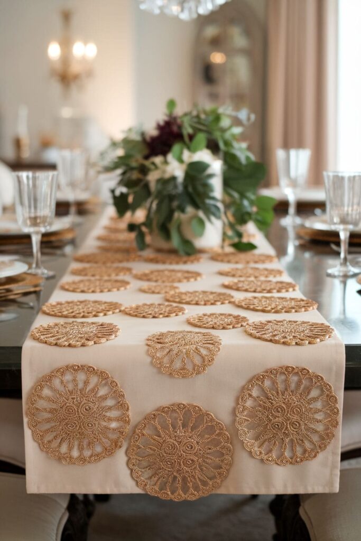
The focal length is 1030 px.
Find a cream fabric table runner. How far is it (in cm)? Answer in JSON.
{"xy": [184, 389], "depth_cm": 121.8}
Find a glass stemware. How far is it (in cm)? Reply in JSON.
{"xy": [36, 208], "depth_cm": 158.5}
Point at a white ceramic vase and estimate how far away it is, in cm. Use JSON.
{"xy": [187, 218], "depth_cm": 177.5}
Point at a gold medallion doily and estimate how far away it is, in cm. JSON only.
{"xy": [179, 452], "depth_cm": 122.3}
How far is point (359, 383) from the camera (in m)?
1.227
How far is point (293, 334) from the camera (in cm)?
125.1
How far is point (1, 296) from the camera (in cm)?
146.6
